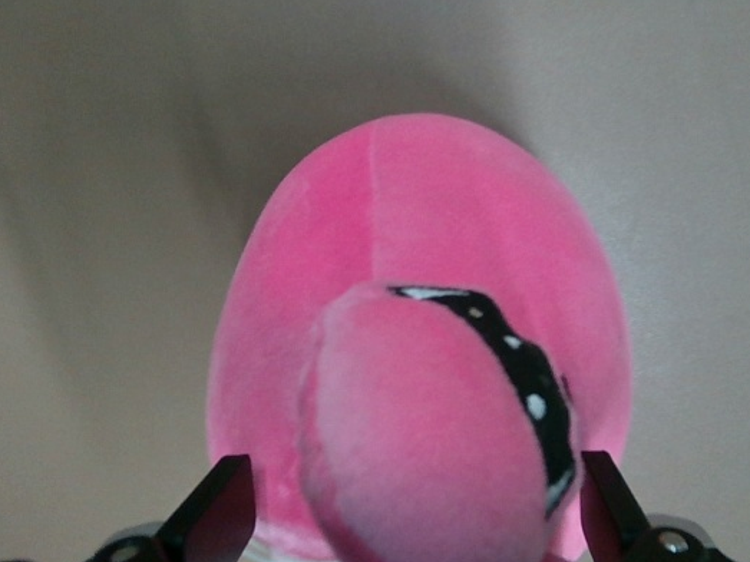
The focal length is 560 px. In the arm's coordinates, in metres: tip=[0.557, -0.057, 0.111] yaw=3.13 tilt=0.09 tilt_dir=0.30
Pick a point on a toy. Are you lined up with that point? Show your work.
Toy: at (419, 359)
Spot straight below the gripper: (417, 462)
Error right in the image: about 0.006 m
Error up in the image: about 0.040 m
Image right, in the arm's axes = (cos(yaw), sin(yaw)) = (cos(3.13), sin(3.13)) = (-1.000, 0.012)
Image up, in the arm's axes = (-sin(yaw), cos(yaw)) = (-0.012, -1.000)
Move = error right * image right + error up * image up = 0.006 * (-1.000, 0.012) + 0.040 * (-0.012, -1.000) = (-0.006, -0.040) m
Target = tip + move = (0.557, -0.057) + (-0.006, -0.040) = (0.551, -0.097) m
Length of the move = sqrt((-0.006)^2 + (-0.040)^2) = 0.040 m
Lined up (within 0.02 m)? 0.040 >= 0.02, so no
